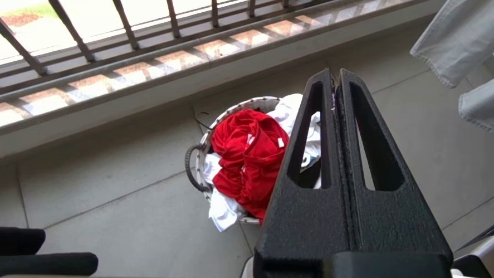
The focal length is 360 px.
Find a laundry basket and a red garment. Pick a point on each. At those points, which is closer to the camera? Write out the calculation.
Laundry basket: at (263, 103), depth ≈ 113.8 cm
Red garment: at (248, 140), depth ≈ 98.5 cm
Compare the depths: 98.5 < 113.8
Closer to the camera: red garment
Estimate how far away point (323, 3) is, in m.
1.392
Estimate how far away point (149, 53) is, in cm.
116.3
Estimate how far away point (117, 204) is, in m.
1.244
